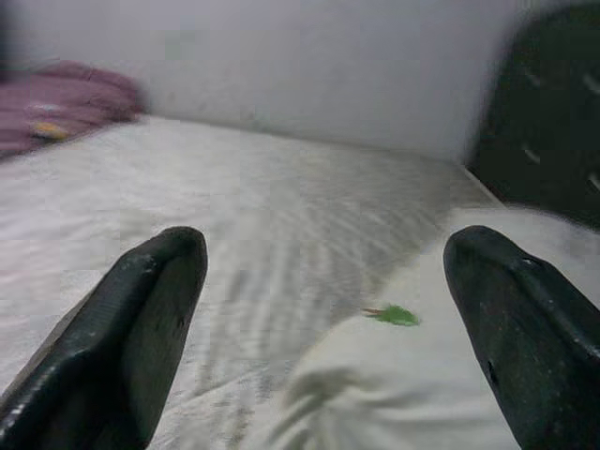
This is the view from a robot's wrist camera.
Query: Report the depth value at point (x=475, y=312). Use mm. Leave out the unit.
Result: 89
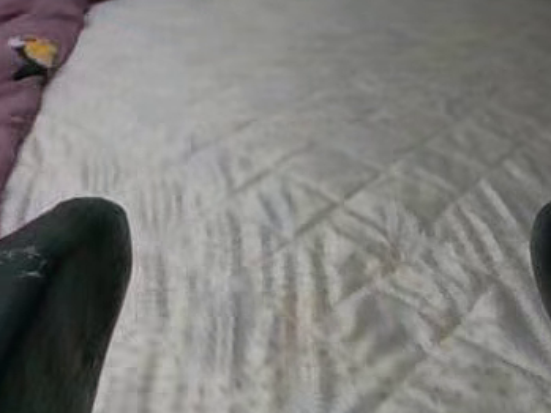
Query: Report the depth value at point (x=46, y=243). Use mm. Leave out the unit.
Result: 80
